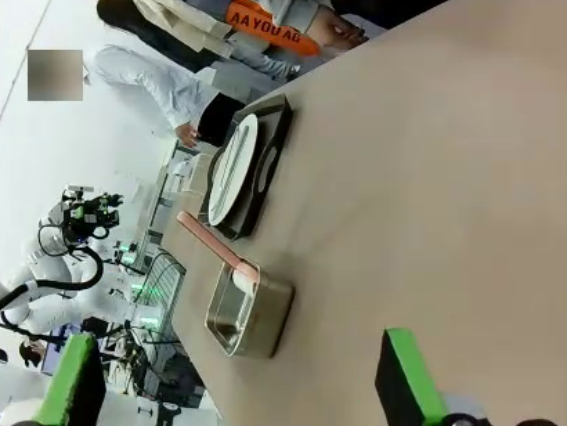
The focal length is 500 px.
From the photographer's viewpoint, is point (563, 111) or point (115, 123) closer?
point (563, 111)

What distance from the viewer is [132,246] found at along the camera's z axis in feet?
13.941

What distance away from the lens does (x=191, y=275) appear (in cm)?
119.6

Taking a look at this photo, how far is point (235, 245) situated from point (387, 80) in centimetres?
46.6

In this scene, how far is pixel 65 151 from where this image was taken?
3.934 metres

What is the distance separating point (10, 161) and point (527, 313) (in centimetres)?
425.4

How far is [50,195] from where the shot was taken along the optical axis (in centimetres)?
392.9

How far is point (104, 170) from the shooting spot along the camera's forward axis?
409.6cm

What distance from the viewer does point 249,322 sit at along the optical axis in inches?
23.98

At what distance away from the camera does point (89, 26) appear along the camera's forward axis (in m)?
3.861

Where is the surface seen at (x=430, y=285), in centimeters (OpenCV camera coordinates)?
(12.6, 6.1, 41.3)

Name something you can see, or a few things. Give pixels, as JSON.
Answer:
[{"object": "plate", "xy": [238, 159]}]

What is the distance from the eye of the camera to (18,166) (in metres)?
3.789

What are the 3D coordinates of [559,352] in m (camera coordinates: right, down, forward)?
(0.173, 0.086, 0.273)

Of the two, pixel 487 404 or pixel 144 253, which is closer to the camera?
pixel 487 404

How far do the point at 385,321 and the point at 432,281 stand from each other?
0.219 feet

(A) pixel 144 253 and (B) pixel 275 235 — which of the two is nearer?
(B) pixel 275 235

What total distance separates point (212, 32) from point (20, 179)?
2.138 meters
